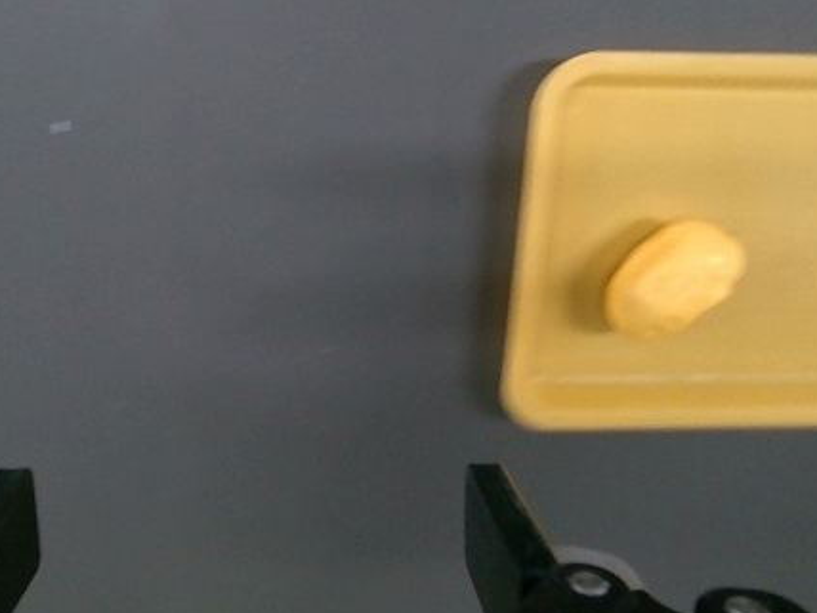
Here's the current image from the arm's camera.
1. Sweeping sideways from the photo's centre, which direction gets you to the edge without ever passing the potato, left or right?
left
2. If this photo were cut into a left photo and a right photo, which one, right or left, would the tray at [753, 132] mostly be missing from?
left
